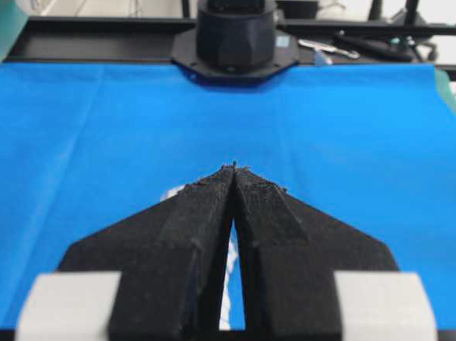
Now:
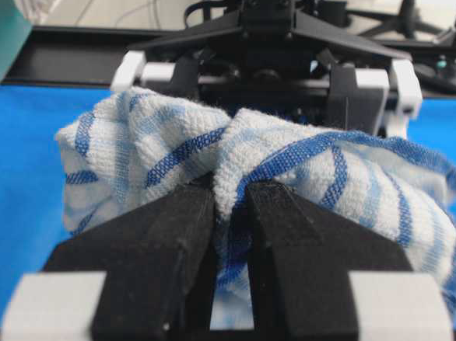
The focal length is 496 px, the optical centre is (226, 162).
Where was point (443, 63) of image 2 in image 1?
[397, 39]
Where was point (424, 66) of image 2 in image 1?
[379, 42]
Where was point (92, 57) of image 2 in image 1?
[84, 41]
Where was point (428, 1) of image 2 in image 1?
[394, 8]
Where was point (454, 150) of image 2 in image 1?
[403, 102]
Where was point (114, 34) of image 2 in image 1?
[103, 22]
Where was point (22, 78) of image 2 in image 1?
[22, 57]
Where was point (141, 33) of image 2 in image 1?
[127, 21]
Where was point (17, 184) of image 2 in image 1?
[25, 136]
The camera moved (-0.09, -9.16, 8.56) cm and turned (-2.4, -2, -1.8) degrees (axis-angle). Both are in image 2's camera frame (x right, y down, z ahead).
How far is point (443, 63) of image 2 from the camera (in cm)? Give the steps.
In image 1: (397, 39)
Lens distortion: small
With the camera's turn undone = (397, 39) rotated by (2.4, 2, 1.8) degrees = (423, 21)
Parallax in y = 21 - 63 = -42 px
Pixels from centre = 21 - 162 = -141 px
Depth = (focal length × move down - pixels from centre × move ahead) / parallax = (496 × (-9.16) - (-141) × 8.56) / (-42) = (-4543.36 - (-1206.96)) / (-42) = -3336.4 / (-42) = 79.4 cm
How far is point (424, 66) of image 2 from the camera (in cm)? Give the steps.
In image 1: (379, 42)
Lens distortion: small
With the camera's turn undone = (379, 42) rotated by (2.4, 2, 1.8) degrees = (404, 23)
Parallax in y = 23 - 66 = -43 px
Pixels from centre = 23 - 162 = -139 px
Depth = (focal length × move down - pixels from centre × move ahead) / parallax = (496 × (-9.16) - (-139) × 8.56) / (-43) = (-4543.36 - (-1189.84)) / (-43) = -3353.52 / (-43) = 78.0 cm
